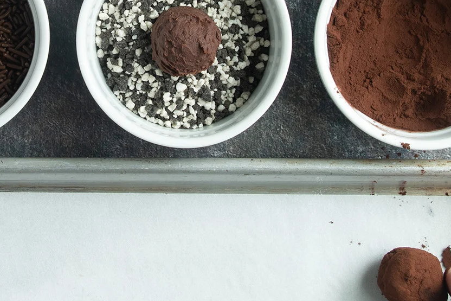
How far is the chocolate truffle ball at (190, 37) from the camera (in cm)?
38.5
